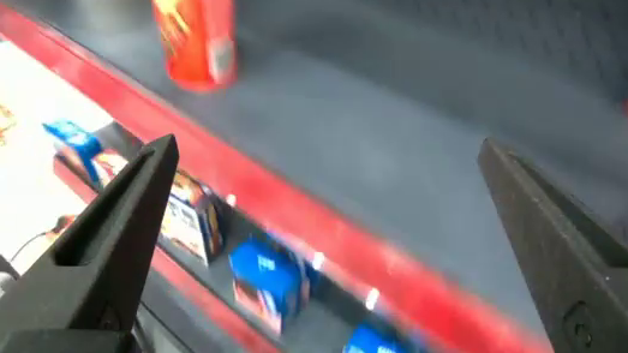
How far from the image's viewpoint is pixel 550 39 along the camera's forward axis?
0.40m

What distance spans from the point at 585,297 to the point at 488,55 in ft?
1.26

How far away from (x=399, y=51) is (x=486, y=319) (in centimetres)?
27.1

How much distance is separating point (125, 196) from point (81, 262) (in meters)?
0.02

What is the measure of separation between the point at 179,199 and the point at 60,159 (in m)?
0.33

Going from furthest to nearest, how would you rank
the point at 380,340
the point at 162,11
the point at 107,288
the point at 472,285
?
the point at 380,340, the point at 162,11, the point at 472,285, the point at 107,288

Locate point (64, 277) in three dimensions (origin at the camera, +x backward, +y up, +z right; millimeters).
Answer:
(-71, -19, -46)

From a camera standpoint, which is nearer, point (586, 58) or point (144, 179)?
point (144, 179)

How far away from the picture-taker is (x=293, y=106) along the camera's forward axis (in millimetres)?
340

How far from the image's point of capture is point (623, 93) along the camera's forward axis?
37.3cm

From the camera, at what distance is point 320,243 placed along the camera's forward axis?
0.28 metres

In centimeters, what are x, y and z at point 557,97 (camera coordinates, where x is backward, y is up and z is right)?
(-36.6, 7.4, 22.8)

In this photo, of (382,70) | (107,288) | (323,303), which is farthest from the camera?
(323,303)

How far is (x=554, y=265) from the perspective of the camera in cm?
8.8

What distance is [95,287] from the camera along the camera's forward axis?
0.234ft

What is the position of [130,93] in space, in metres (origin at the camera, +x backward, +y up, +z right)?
(-0.346, 0.076, -0.167)

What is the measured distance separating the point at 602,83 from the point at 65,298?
46.8 cm

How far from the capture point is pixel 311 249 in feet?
0.96

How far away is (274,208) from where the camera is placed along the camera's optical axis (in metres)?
0.30

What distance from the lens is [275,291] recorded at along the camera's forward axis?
521 mm

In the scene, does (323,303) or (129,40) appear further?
(323,303)

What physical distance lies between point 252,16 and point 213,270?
1.352 feet

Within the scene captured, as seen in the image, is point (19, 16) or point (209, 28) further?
point (19, 16)
